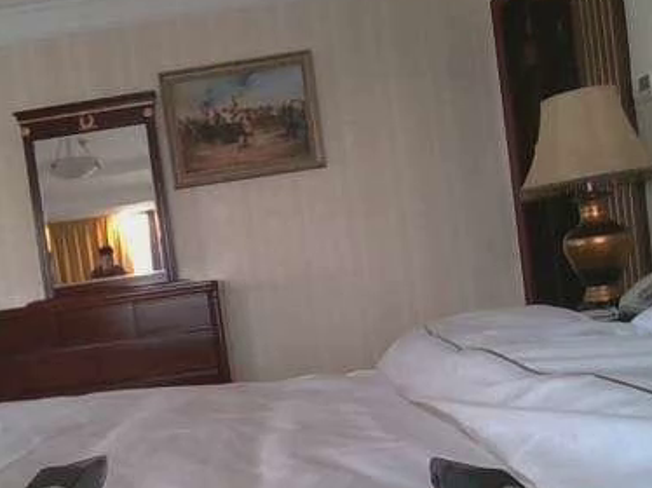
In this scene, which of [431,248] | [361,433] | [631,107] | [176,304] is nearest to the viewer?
[361,433]

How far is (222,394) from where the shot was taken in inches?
55.20

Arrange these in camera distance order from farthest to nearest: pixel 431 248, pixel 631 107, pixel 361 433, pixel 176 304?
pixel 431 248, pixel 176 304, pixel 631 107, pixel 361 433

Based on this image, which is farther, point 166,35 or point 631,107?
point 166,35

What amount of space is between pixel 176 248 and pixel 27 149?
935mm

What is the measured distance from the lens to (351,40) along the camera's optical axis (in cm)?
369.1

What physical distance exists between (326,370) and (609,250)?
1660 millimetres

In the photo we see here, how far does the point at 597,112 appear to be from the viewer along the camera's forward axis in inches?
93.21

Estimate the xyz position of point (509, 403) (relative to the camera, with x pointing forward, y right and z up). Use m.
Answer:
(0.849, 0.222, -0.196)

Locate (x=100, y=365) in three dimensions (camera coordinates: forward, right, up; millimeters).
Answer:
(3026, -1043, -559)

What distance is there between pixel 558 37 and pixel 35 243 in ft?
9.105

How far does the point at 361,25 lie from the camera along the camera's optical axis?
370.0 cm

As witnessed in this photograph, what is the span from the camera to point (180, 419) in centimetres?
115.2

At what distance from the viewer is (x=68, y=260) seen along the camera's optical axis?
136.15 inches

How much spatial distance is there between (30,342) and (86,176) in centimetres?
94.5

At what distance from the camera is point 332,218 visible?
363.3cm

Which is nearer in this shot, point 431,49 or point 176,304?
point 176,304

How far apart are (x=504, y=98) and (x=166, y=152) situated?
173.5 centimetres

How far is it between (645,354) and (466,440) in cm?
23.2

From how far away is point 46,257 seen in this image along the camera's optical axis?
11.291ft

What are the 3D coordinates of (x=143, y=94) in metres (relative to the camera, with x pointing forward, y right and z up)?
(3.502, -0.938, 0.763)

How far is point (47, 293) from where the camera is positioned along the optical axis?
342.5 centimetres
